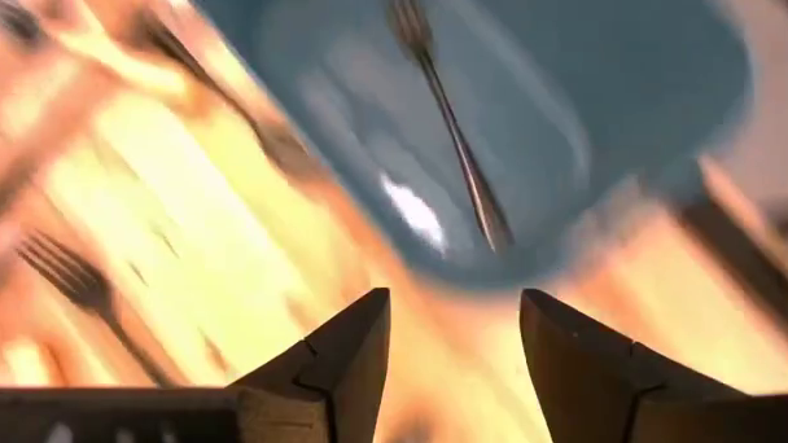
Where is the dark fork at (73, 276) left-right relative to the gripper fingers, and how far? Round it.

23 centimetres to the left.

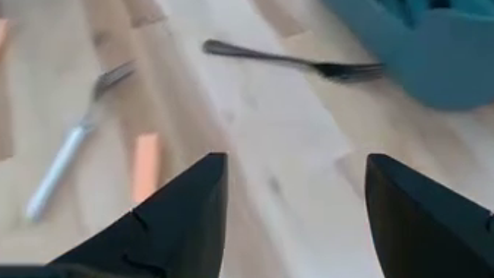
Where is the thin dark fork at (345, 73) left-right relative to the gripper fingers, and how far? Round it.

7 centimetres to the right.

